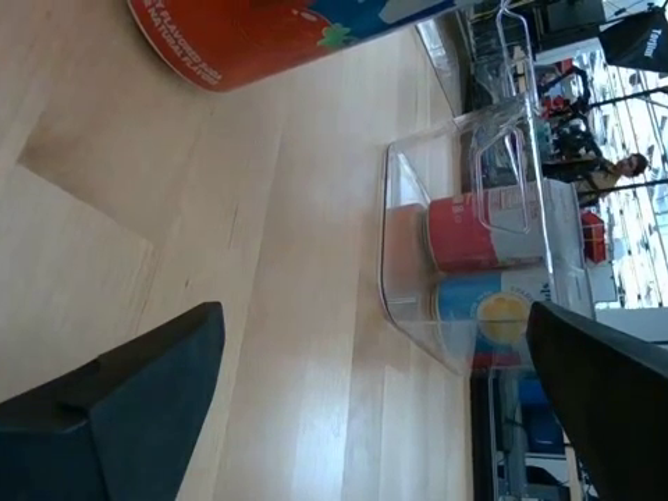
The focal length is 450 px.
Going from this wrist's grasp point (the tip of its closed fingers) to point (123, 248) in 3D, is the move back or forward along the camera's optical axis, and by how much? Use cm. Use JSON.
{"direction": "forward", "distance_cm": 2.3}

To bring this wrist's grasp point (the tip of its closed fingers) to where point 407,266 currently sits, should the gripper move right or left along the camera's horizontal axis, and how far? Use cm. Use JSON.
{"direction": "right", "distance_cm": 4.4}

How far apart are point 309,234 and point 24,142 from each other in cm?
13.5

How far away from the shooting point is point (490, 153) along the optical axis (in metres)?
0.341

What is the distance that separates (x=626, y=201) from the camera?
369.6 centimetres

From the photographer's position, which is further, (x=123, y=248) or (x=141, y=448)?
(x=123, y=248)

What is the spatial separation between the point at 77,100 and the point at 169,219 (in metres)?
0.043

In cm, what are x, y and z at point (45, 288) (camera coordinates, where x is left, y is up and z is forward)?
(7.1, -0.9, 11.1)

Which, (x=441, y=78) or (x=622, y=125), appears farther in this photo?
(x=622, y=125)

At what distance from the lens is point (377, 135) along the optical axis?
13.37 inches

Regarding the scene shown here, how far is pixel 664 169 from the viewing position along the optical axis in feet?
10.818

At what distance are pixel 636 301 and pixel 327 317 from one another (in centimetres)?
423.3

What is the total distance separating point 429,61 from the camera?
530mm

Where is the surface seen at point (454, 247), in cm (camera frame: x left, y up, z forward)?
(-10.1, 0.3, 37.9)

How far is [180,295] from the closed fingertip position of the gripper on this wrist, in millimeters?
73

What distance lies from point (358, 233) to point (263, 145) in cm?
9.8

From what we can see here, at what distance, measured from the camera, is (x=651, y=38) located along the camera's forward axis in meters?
2.374

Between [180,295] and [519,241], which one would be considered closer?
[180,295]

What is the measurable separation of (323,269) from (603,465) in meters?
0.166

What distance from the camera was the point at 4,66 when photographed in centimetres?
11.0

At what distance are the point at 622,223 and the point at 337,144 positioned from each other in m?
4.190

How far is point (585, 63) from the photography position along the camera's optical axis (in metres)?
3.416

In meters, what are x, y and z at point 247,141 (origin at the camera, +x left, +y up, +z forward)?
(0.037, 0.047, 0.194)

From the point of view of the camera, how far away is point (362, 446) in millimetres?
245

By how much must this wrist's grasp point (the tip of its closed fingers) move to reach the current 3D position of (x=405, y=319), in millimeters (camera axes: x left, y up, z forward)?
(-40, -30, 213)

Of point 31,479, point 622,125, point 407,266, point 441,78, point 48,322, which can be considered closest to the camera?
point 31,479

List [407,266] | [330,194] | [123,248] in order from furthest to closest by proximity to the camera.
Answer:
1. [407,266]
2. [330,194]
3. [123,248]
